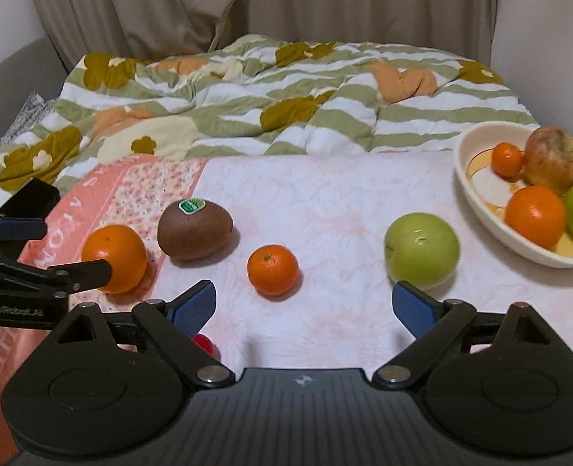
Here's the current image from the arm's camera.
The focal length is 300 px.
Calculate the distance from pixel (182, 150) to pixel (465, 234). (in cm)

63.8 cm

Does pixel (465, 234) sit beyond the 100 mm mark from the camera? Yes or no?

yes

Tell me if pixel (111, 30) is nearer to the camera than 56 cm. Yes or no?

no

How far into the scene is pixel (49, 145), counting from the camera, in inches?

29.1 in

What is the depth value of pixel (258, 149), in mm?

661 mm

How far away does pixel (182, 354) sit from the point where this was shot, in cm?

6.8 cm

